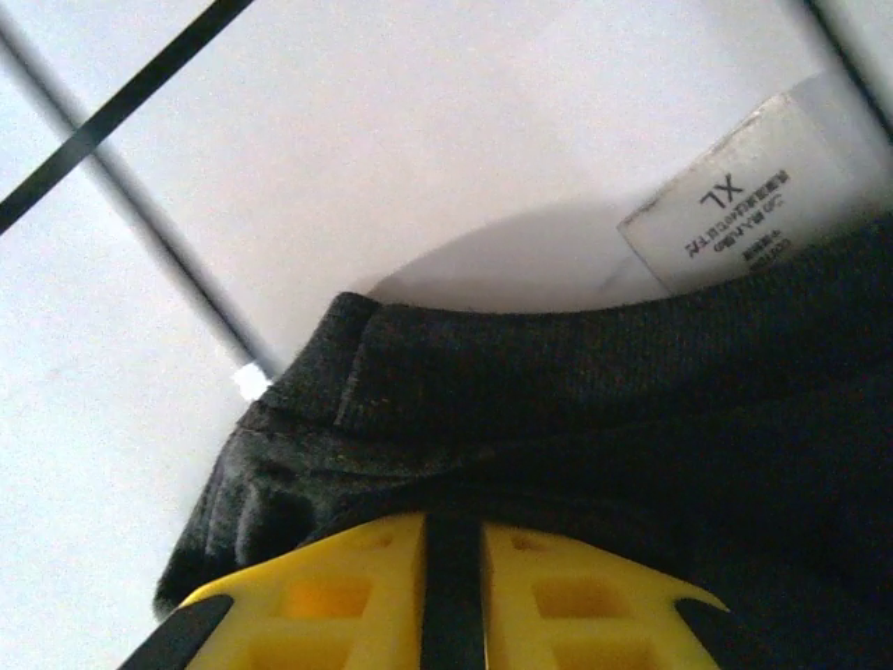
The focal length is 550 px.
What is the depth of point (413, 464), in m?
0.090
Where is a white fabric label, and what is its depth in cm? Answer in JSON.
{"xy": [754, 182], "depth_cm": 8.3}
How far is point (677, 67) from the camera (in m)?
0.082
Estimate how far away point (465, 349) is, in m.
0.092
